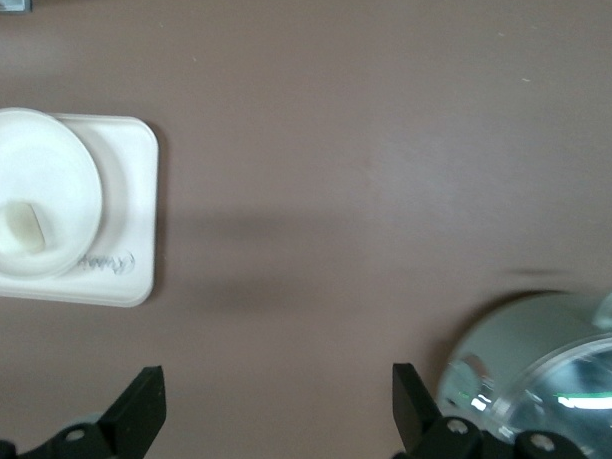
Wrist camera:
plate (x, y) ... (42, 159)
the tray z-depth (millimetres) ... 459
